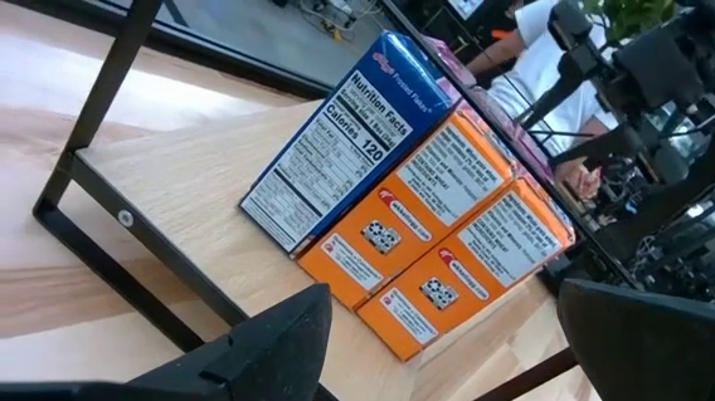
1. Does the blue box seen at (387, 104) measure narrower than 1.9 cm? Return JSON.
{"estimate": false}
2. To drag the blue box seen at (387, 104) across to the orange box seen at (457, 170), does it go up or down in the image? Return JSON.
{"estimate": "down"}
